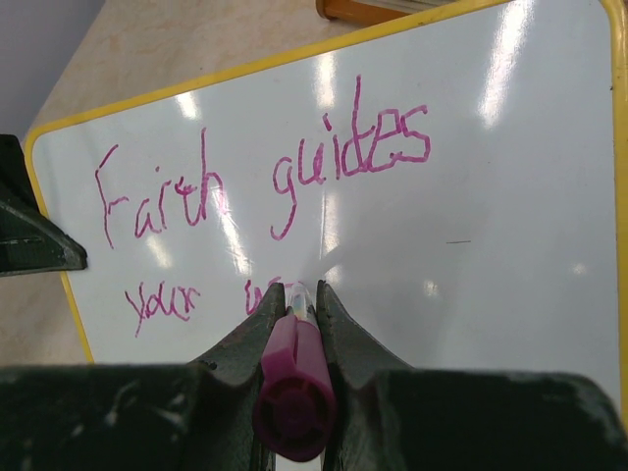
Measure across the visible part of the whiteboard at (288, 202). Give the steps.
Real size ≈ 34.4 cm
Edge pixels: (40, 202), (614, 202)
Apparent size = 614 - 40 = 574 px
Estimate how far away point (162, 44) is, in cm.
59.3
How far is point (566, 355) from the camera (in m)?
0.183
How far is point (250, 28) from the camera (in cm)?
52.5
